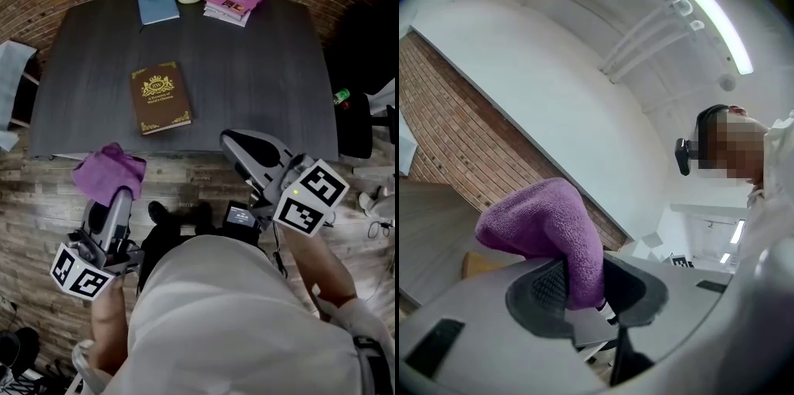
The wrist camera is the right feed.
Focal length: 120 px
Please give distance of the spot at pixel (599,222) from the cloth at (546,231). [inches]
48.1
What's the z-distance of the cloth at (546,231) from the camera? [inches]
3.3
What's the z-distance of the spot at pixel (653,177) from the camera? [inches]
64.8
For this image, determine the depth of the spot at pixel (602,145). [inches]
42.4
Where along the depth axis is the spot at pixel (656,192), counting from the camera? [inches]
67.8
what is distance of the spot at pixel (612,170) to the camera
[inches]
45.7
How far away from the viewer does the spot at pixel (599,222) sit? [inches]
50.3
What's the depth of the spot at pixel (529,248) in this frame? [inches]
3.4
